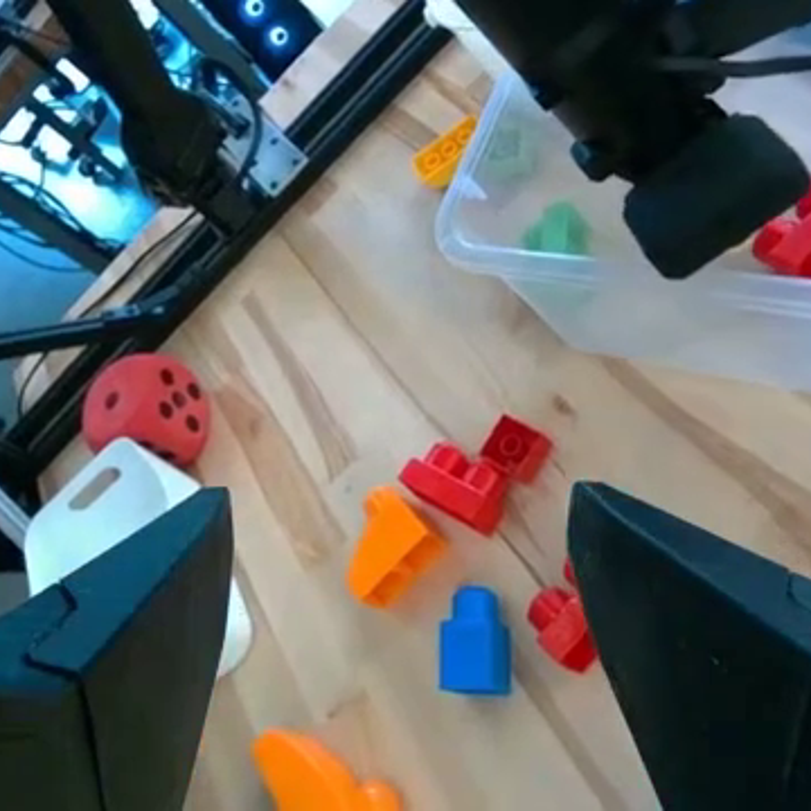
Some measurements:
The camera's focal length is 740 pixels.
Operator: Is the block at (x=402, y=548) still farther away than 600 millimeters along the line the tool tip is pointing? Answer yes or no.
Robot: no
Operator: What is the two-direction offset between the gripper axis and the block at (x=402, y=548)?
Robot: right 25 millimeters, down 193 millimeters
